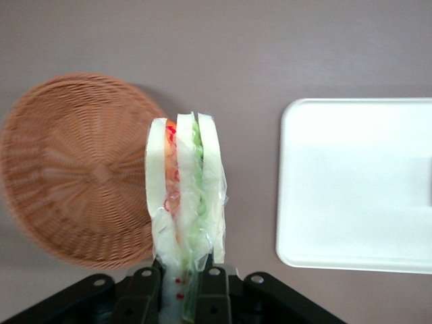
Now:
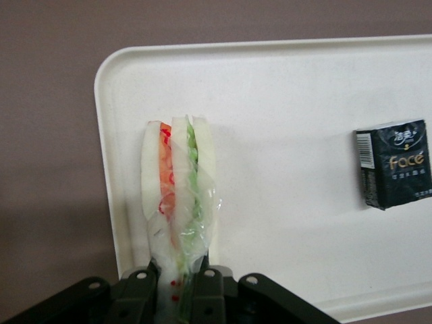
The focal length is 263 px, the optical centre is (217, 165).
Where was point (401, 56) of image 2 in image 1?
out of view
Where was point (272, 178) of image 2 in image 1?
[374, 179]
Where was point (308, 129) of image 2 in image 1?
[404, 152]
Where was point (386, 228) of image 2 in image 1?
out of view
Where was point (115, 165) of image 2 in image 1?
[285, 161]
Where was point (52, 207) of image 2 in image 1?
[249, 178]
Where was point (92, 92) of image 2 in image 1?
[279, 120]
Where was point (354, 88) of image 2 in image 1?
out of view
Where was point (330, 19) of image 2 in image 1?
out of view
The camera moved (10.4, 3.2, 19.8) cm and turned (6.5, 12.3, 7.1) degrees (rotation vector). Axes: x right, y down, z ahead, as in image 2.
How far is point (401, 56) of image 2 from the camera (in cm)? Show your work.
In image 1: out of view, so can't triangulate
Estimated depth ≈ 25.2 cm
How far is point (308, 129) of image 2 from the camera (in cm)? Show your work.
In image 1: (404, 152)
Lens distortion: small
Corrected for the turn = (404, 152) rotated by (-6.5, -12.3, -7.1) degrees = (328, 165)
Parallax in y = 165 − 129 = 36 px
Pixels from centre = 165 − 165 = 0 px
Depth = (focal length × move down − pixels from centre × move ahead) / parallax = (263 × 3.2 − 0 × 19.8) / 36 = (841.6 − 0) / 36 = 841.6 / 36 = 23.4 cm
